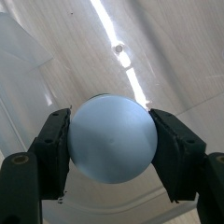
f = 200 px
The distance between the lens and point (200,119) is 7.1 inches.
The distance between the lens and point (61,128) is 3.2 inches.
The distance between the lens and the smooth pale-blue round ball @ (111,138) is 3.3 inches.
